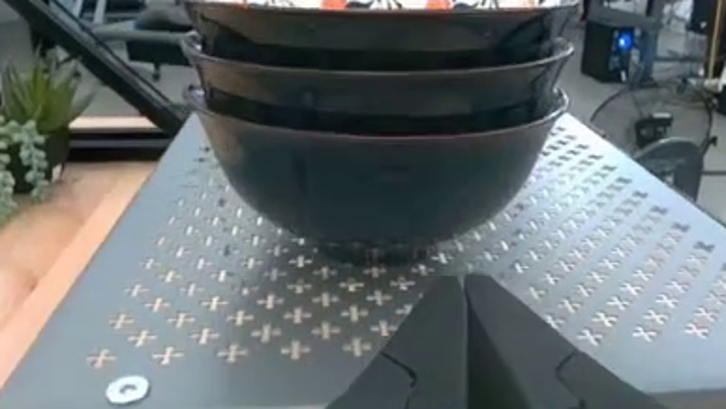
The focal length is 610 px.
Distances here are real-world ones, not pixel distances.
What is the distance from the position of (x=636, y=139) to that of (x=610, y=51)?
2.734 metres

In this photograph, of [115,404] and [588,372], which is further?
[115,404]

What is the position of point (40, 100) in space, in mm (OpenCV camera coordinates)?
(-318, -103, 623)

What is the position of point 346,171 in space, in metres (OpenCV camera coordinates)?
(-0.004, -0.008, 0.148)

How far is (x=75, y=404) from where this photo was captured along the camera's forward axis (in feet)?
0.458

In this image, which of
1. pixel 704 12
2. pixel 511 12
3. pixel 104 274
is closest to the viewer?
pixel 511 12

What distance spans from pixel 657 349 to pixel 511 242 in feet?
0.223

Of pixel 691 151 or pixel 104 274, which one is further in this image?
pixel 691 151

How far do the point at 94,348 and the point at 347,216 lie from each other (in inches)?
2.84

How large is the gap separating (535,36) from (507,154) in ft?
0.100

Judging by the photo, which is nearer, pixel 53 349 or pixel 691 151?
pixel 53 349

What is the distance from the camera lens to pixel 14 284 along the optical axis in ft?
1.571

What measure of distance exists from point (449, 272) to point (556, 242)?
0.157 feet

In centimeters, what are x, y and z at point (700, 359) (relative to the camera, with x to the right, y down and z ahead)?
(8.9, 4.1, 15.3)

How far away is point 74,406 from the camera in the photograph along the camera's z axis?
13.9 cm

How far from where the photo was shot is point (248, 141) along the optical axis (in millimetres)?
152

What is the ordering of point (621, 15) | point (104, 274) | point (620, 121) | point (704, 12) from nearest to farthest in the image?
point (104, 274) → point (620, 121) → point (704, 12) → point (621, 15)

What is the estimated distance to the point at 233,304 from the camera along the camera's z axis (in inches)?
6.99

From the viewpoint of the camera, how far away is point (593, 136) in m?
0.332

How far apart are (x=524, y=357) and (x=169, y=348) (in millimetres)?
112

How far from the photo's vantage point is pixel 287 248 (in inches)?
8.26

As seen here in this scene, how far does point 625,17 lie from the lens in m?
5.019

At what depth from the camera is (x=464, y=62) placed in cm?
13.4
